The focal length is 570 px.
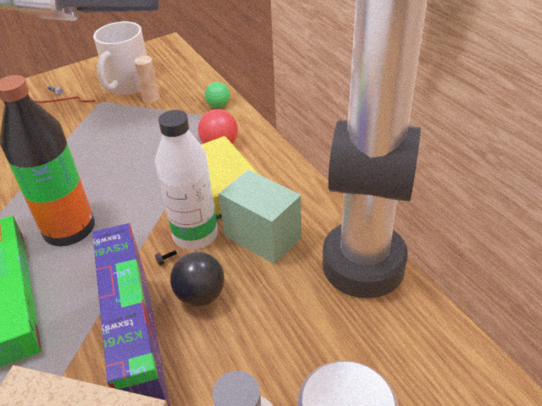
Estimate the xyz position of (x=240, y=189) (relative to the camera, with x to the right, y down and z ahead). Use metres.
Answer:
(-0.034, -0.016, 0.640)

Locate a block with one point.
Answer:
[261, 216]

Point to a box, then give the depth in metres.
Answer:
(5,293), 0.583 metres

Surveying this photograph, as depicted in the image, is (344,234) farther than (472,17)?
No

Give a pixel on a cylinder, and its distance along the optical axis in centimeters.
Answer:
(146, 79), 87.7 centimeters

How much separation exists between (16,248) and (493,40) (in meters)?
0.617

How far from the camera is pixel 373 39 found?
0.434m

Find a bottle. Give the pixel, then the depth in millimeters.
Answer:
(185, 183), 598 millimeters

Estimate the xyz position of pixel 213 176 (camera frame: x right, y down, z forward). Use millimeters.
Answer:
(-71, -33, 702)

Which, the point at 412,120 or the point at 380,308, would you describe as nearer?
the point at 380,308

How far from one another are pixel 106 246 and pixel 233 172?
21.0 cm

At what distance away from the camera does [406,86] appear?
461mm

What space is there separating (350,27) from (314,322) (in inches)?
22.23

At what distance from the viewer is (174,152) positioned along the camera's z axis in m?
0.581

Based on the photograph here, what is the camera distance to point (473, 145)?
806 mm

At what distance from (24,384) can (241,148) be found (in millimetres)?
455

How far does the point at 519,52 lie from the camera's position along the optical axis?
0.681 metres

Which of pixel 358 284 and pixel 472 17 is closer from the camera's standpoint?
pixel 358 284

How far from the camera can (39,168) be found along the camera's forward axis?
599mm

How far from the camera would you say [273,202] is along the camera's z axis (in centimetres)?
62.1

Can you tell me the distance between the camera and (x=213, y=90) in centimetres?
85.7
